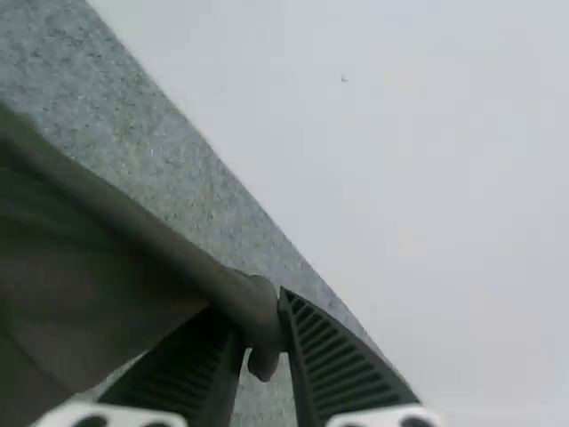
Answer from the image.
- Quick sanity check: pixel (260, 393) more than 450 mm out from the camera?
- no
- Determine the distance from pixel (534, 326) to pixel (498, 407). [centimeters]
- The distance is about 14.7 cm.
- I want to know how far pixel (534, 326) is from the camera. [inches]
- It's about 12.9 in away.
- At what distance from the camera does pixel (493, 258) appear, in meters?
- About 0.296 m.
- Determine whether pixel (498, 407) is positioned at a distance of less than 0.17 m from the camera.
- no
